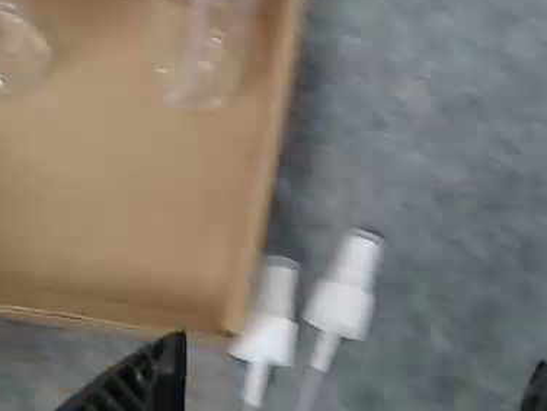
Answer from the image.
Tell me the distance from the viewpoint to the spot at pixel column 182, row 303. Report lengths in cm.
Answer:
32.0 cm
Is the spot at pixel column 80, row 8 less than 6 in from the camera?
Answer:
No
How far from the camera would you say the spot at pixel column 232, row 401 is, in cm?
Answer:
31.3 cm
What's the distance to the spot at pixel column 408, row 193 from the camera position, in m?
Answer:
0.373 m
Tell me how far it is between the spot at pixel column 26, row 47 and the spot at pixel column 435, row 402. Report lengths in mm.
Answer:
276 mm
